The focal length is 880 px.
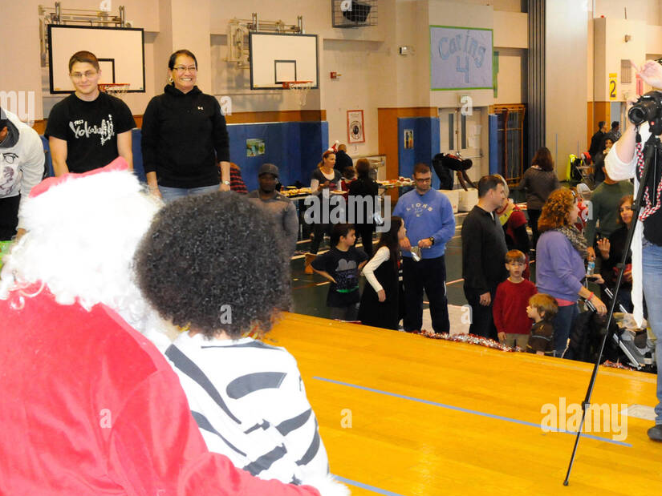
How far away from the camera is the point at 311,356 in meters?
5.40

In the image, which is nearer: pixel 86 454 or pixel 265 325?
pixel 86 454

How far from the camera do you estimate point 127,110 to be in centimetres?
542

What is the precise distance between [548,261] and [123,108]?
3024mm

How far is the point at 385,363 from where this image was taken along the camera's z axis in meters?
5.19

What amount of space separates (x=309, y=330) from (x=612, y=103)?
19.3 metres

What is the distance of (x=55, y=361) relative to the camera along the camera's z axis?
1.42 meters

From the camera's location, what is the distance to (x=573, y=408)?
4.31m

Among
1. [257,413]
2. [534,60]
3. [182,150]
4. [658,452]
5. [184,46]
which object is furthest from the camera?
[534,60]

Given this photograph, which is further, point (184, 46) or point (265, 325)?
point (184, 46)

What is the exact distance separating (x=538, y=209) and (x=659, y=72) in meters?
7.37

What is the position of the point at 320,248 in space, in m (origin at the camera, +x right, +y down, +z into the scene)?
(-0.16, 0.01, 13.24)

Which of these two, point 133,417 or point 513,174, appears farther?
point 513,174

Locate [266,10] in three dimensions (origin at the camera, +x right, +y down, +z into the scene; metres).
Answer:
(-1.10, -4.07, 15.07)

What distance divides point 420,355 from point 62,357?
4.05 metres

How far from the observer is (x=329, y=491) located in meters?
1.53

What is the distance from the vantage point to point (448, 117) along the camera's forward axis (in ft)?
61.3

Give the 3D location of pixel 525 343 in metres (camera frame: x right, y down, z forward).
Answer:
(1.37, 0.67, 6.15)

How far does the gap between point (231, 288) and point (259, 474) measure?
37 centimetres

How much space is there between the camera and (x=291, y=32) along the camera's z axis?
50.4ft

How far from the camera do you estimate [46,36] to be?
11.7 m

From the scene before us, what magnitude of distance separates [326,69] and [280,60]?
1.74 metres

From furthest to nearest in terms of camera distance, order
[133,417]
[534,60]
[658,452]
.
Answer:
[534,60] > [658,452] > [133,417]
